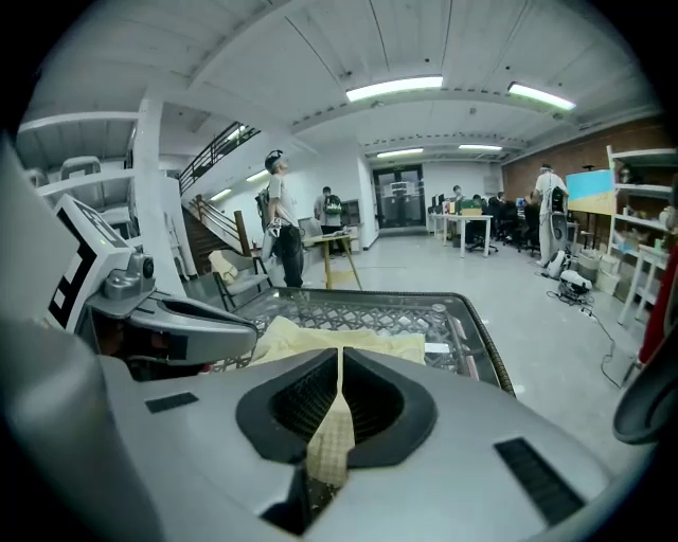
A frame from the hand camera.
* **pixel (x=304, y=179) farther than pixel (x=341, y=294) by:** 3.5 meters
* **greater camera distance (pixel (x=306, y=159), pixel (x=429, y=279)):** pixel (x=306, y=159)
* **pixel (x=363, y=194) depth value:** 3.8 meters
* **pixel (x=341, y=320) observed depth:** 0.4 meters
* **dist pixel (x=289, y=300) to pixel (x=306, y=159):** 4.6 meters
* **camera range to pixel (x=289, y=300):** 0.5 meters
